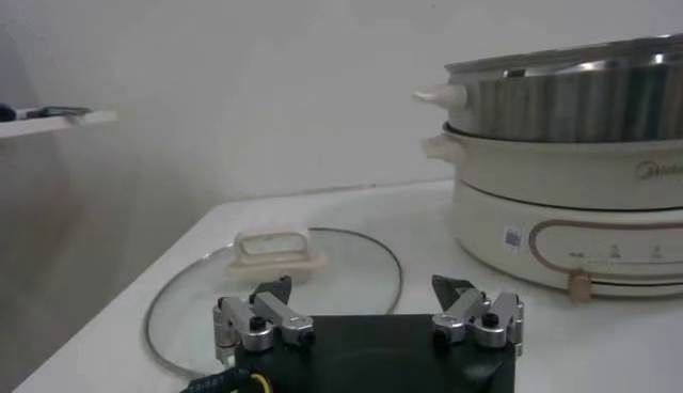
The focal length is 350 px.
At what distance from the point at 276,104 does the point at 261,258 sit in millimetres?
386

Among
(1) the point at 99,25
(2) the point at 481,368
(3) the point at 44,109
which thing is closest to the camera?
(2) the point at 481,368

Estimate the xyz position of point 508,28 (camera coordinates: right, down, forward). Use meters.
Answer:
(0.294, -0.308, 0.626)

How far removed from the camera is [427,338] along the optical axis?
158mm

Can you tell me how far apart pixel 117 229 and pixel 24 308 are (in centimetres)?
35.9

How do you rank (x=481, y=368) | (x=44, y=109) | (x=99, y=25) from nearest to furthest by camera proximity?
(x=481, y=368), (x=44, y=109), (x=99, y=25)

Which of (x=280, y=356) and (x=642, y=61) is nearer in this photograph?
(x=280, y=356)

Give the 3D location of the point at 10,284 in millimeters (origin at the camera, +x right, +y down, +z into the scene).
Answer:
(-814, 205, 845)

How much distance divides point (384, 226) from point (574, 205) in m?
0.278

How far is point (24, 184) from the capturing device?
0.763 meters

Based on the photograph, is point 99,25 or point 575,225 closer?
point 575,225

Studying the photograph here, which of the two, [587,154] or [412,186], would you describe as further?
[412,186]

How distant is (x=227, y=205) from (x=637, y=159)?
2.147ft

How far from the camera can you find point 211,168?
737 mm

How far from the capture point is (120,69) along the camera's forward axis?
678 millimetres

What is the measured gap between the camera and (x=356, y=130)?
701 mm

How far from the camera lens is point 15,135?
1.404ft

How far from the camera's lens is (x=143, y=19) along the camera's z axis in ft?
2.121

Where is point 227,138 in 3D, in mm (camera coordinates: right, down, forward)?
(-239, -126, 715)

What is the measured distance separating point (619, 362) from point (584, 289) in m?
0.062

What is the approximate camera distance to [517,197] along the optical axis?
0.331 meters

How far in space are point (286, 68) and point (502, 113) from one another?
0.463 metres

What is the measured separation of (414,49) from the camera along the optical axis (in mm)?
645
